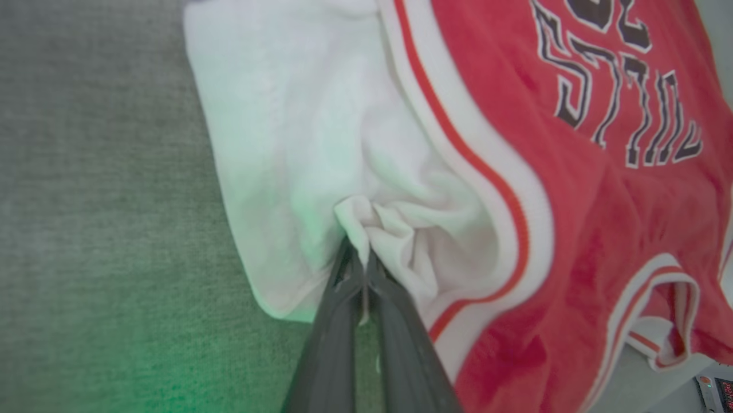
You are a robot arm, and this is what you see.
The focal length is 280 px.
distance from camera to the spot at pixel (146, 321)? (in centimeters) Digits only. 8
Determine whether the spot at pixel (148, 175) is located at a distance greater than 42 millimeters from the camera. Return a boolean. True
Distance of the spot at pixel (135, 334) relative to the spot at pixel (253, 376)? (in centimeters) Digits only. 4
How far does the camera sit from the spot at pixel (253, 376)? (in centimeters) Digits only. 9
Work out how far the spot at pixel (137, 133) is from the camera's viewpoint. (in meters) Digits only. 0.08
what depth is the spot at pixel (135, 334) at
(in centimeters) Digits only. 8
